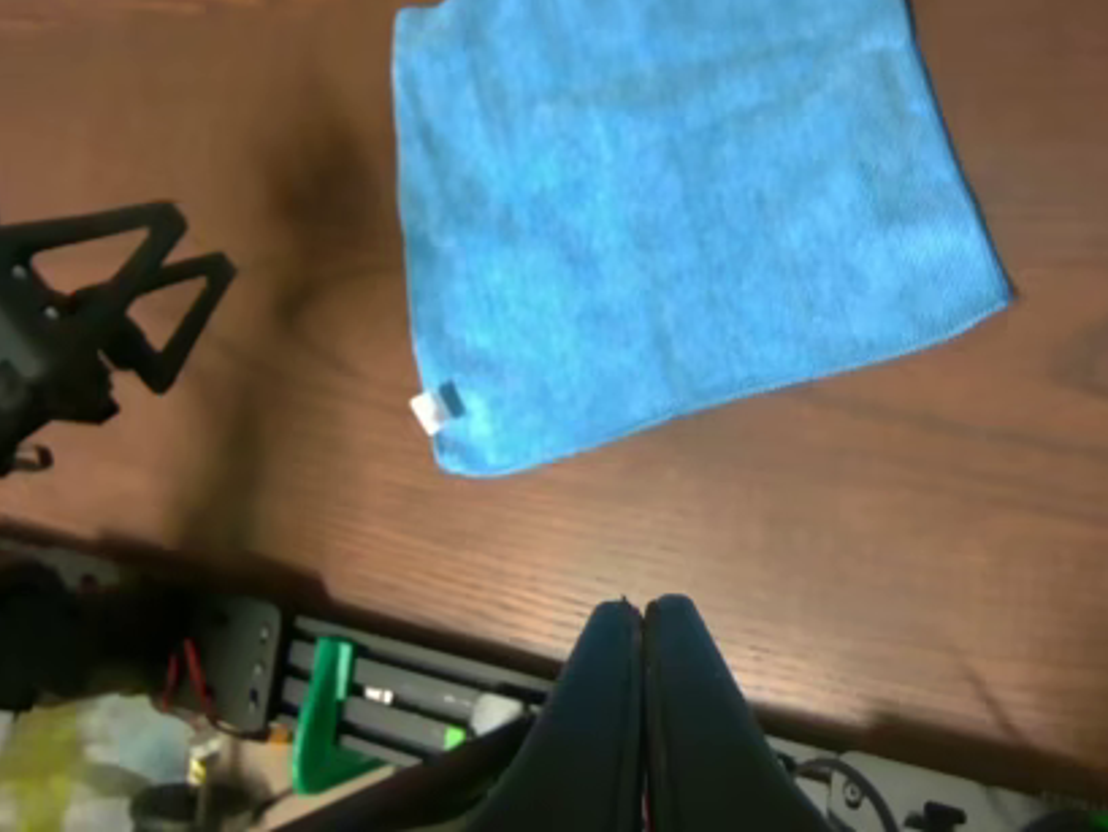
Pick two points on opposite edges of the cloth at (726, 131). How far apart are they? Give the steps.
Real size ≈ 29.9 cm
Endpoints: (404, 228), (926, 72)
Apparent size = √((926 - 404)² + (228 - 72)²) = 545 px
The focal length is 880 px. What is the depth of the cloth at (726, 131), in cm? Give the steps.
Depth = focal length × real size / apparent size = 880 × 29.9 / 545 = 48.3 cm
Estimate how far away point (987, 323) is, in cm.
39.4
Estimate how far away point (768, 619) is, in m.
0.409
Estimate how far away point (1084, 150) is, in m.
0.390
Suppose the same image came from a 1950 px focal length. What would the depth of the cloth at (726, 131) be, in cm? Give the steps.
Depth = focal length × real size / apparent size = 1950 × 29.9 / 545 = 107.0 cm
